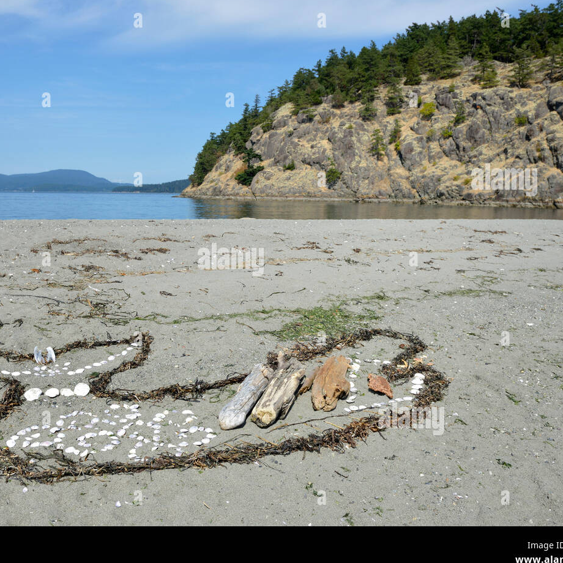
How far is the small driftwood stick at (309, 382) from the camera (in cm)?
580.1
